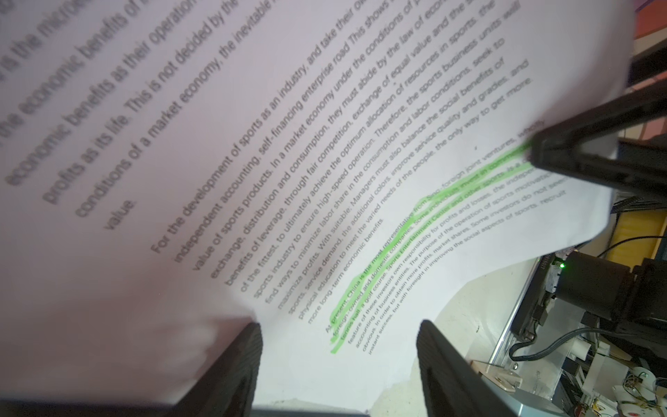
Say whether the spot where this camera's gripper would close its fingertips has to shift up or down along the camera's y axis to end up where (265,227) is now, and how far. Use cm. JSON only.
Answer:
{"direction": "up", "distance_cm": 4.3}

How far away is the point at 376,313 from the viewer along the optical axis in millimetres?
136

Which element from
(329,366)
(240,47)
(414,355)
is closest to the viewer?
(240,47)

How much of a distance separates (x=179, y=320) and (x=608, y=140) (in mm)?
172

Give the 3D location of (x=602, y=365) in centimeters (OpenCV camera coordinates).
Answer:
(79.6, 44.5, 69.2)

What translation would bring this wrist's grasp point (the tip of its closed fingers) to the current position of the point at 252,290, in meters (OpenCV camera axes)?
(-0.031, -0.020, -0.004)

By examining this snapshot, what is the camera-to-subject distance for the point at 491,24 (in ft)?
0.293

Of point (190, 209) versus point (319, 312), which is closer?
point (190, 209)

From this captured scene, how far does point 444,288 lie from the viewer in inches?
6.46

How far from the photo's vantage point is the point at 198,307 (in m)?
0.081

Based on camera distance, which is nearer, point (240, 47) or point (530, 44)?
point (240, 47)

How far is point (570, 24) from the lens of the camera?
0.303ft

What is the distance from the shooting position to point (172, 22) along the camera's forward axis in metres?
0.060

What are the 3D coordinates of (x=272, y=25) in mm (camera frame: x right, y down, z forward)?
(-19, -52, 72)

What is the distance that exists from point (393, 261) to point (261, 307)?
0.073 meters

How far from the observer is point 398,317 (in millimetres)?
148

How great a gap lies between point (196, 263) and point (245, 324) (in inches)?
1.23

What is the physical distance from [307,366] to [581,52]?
0.581 ft

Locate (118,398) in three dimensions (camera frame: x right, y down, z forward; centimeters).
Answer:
(-6.8, 5.6, 7.3)

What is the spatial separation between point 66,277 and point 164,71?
5.7cm

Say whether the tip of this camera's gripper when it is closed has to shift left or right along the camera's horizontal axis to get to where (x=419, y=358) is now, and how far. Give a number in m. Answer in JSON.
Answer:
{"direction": "right", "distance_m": 0.034}

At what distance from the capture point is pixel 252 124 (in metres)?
0.076

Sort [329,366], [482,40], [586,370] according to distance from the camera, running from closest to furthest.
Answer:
[482,40]
[329,366]
[586,370]

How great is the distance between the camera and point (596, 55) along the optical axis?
0.097 meters

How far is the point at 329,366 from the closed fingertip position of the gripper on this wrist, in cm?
4.1

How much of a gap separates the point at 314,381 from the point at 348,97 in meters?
0.128

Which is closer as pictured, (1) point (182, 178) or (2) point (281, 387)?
(1) point (182, 178)
